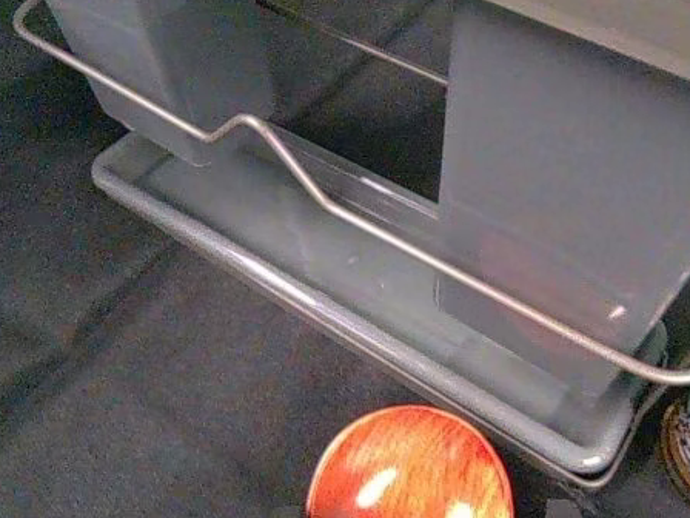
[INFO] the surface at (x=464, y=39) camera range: 11 cm
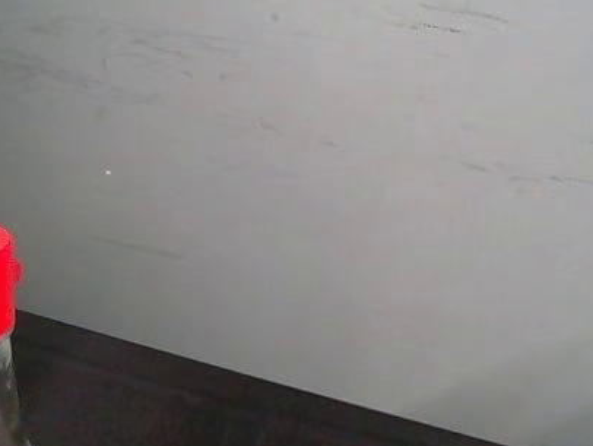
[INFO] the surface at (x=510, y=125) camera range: 62 cm
